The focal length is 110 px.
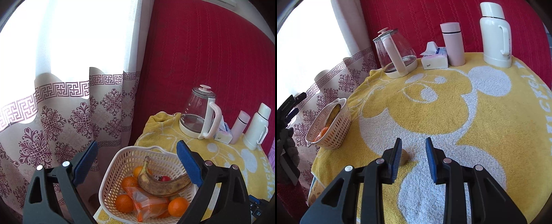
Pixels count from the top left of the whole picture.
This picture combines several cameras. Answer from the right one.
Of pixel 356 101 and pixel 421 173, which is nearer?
pixel 421 173

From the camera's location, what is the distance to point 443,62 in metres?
0.319

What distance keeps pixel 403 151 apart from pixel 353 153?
126mm

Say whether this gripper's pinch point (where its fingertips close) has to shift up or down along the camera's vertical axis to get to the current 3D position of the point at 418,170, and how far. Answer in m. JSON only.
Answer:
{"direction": "down", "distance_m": 0.047}

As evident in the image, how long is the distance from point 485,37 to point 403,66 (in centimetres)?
31.5

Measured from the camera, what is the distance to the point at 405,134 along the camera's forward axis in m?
0.195

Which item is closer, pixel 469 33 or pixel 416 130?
pixel 416 130

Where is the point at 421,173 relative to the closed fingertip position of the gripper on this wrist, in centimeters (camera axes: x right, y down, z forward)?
(0.9, 5.0, 0.6)

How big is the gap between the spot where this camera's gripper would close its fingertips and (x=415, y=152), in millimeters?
43

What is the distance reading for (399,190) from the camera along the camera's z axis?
4.87 inches

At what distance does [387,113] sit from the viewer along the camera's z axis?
0.845 ft

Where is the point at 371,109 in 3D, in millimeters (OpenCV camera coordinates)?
(-121, -12, 291)

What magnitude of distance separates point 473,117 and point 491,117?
0.119ft

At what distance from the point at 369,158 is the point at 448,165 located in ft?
0.538

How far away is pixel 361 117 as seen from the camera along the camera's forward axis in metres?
0.276

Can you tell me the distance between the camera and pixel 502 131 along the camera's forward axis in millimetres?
128

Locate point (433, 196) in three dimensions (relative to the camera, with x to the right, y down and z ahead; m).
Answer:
(0.027, 0.109, 0.105)

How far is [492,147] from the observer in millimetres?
121

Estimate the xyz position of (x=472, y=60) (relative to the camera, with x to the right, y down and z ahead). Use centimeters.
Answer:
(22.4, -20.1, 32.0)

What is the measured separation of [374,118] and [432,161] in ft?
0.728

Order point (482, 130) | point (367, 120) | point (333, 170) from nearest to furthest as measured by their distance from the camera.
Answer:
point (482, 130), point (333, 170), point (367, 120)

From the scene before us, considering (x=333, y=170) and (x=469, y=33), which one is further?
(x=469, y=33)

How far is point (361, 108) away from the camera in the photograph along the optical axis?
30.7cm

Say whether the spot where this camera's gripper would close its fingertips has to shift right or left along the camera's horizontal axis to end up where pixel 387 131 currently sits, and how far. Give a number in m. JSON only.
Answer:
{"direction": "left", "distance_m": 0.056}

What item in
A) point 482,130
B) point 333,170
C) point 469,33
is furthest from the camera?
point 469,33

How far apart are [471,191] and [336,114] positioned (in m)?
0.279

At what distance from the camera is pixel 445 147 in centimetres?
15.2
